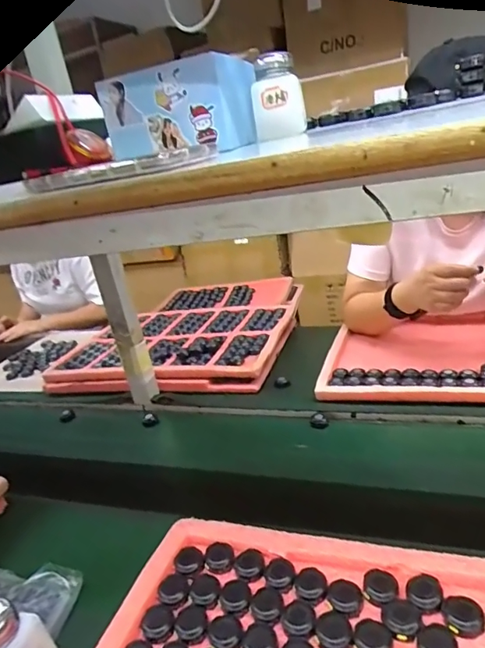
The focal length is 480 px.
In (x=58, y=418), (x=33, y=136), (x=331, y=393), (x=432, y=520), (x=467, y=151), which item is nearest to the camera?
(x=467, y=151)

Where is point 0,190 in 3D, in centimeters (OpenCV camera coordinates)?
(-24.2, -13.3, 48.3)

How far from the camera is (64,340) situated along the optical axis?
145.0 centimetres

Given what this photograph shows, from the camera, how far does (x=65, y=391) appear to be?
109.4 cm

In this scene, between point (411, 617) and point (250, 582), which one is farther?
point (250, 582)

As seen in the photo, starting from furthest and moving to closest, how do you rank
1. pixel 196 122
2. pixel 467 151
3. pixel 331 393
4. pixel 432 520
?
pixel 331 393 > pixel 432 520 > pixel 196 122 > pixel 467 151

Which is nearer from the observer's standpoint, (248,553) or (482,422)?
(248,553)

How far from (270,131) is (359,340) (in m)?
0.64

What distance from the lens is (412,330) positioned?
3.504 feet

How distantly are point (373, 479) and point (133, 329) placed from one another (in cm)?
49.8

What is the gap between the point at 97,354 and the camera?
1.14 metres

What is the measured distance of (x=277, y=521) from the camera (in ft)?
2.30

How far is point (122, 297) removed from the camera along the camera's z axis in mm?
887

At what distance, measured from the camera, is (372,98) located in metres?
2.21

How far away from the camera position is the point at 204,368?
979mm

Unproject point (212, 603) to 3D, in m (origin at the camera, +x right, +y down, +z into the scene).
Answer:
(-0.027, 0.251, 0.437)

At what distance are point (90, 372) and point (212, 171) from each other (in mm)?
899

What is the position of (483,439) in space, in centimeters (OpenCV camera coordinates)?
(36.3, 17.4, 72.8)

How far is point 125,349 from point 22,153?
461 mm

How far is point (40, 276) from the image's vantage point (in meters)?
1.63

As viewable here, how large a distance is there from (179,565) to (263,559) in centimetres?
8.4

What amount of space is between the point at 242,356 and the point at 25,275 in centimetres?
99.6

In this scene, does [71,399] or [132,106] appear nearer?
[132,106]
